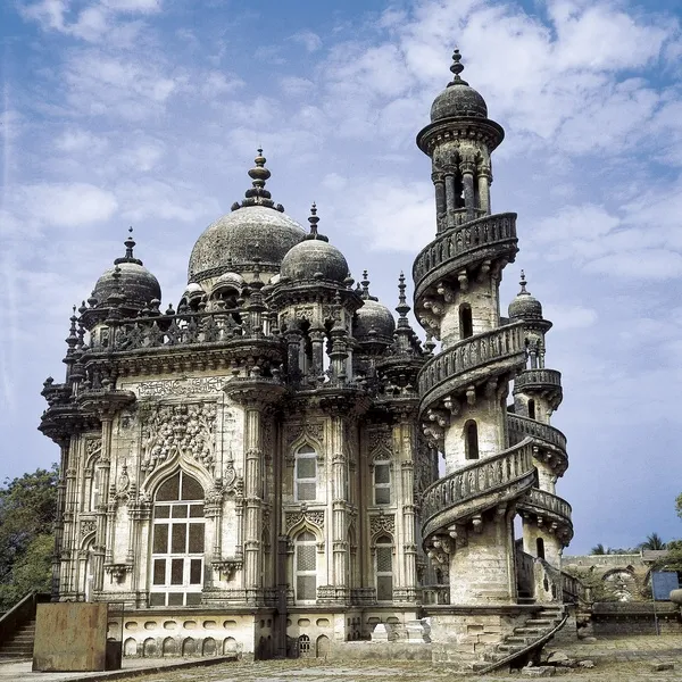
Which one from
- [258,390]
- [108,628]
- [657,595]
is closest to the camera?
[108,628]

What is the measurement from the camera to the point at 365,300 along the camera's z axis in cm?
3438

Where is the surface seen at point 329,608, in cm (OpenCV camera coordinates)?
(-32, 718, 2502)

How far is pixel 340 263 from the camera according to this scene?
95.3 feet

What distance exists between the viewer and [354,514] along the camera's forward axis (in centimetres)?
2677

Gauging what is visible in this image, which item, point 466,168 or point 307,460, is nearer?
point 466,168

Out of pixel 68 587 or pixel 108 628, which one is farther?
pixel 68 587

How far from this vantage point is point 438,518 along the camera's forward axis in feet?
60.7

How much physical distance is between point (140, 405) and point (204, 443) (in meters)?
2.36

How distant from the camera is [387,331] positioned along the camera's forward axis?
33.7 m

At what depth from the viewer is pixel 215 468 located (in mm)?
25266

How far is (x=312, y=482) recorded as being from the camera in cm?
2648

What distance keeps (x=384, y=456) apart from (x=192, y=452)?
5849 mm

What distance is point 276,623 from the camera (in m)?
25.2

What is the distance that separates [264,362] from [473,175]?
8.08 metres

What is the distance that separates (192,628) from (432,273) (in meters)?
11.3

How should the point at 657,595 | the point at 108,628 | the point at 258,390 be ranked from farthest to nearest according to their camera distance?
the point at 657,595, the point at 258,390, the point at 108,628

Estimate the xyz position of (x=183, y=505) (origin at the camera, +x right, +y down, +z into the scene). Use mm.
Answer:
(-4325, 4512, 25625)

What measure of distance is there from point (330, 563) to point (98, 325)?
433 inches

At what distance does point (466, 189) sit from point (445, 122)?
5.55 feet

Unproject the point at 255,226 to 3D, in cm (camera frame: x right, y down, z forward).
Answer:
(-298, -397, 3244)

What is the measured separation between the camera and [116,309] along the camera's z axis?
90.9 ft
